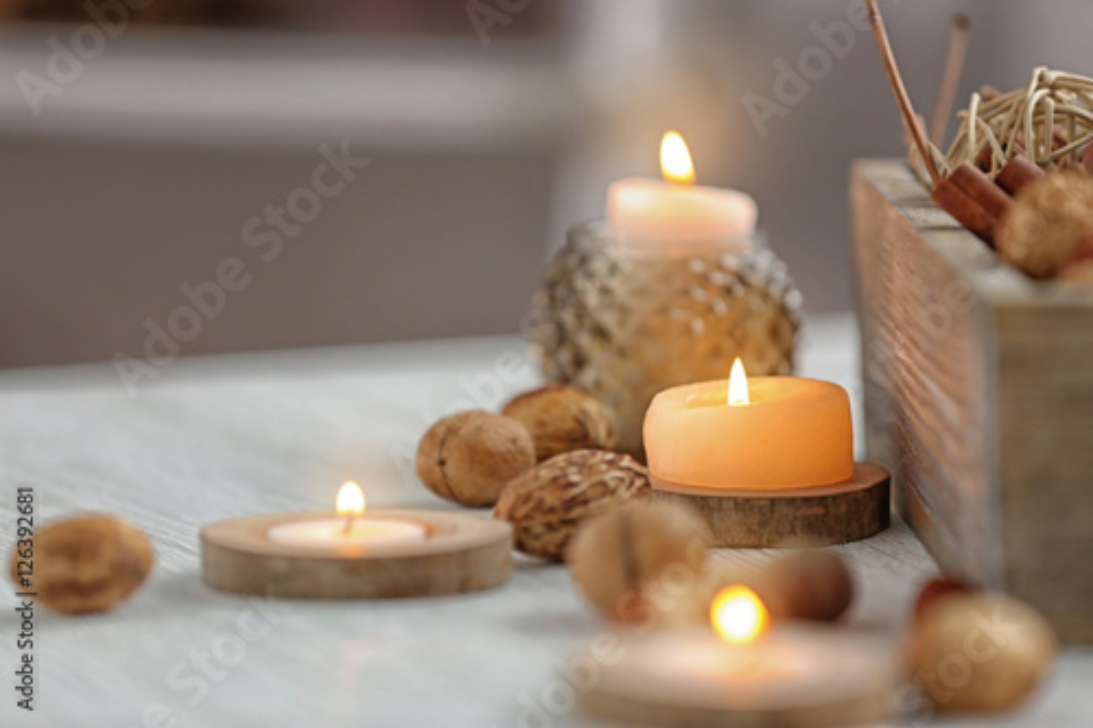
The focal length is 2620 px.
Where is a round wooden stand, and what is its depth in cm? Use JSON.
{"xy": [744, 680], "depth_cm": 52.5}
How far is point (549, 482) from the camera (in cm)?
67.2
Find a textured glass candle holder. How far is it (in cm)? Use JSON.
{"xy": [659, 318], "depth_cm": 81.0}
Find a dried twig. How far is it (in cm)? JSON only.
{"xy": [952, 77], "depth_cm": 82.5}
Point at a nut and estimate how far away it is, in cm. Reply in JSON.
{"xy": [567, 497], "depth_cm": 66.8}
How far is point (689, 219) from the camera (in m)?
0.833
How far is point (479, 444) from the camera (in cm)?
74.3
